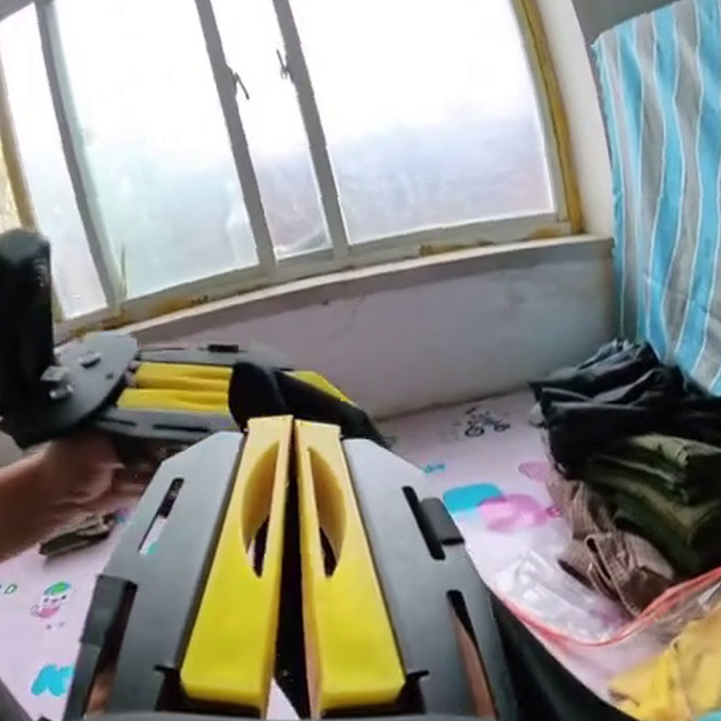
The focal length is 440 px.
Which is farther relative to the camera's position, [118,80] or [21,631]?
[118,80]

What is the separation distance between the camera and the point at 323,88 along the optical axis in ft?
4.42

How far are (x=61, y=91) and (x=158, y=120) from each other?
0.39m

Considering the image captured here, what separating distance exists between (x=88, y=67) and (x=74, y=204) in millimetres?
509

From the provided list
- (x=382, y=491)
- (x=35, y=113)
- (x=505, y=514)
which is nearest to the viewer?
(x=382, y=491)

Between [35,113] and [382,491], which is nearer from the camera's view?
[382,491]

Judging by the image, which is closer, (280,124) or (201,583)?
(201,583)

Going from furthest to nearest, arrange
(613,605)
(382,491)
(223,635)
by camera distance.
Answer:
(613,605) > (382,491) > (223,635)

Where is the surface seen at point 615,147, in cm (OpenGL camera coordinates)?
(76.4, 63.6, -115.3)

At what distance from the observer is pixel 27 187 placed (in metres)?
1.30

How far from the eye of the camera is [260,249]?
4.847 feet

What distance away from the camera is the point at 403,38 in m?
1.32

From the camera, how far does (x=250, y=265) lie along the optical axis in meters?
1.51

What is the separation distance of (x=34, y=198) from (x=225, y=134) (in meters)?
0.76

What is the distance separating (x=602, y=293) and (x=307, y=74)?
1192 mm

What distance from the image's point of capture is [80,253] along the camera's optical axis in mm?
1422

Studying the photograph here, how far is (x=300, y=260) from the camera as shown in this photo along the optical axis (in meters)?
1.51

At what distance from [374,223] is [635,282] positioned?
85.6 centimetres

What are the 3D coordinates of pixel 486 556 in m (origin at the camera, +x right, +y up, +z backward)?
(0.255, -0.371, -0.806)

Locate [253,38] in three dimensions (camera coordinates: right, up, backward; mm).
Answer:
(-312, 1083, -1266)

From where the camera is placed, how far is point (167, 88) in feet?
4.22

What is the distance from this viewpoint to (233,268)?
1.52 metres

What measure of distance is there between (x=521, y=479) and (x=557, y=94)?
1315mm
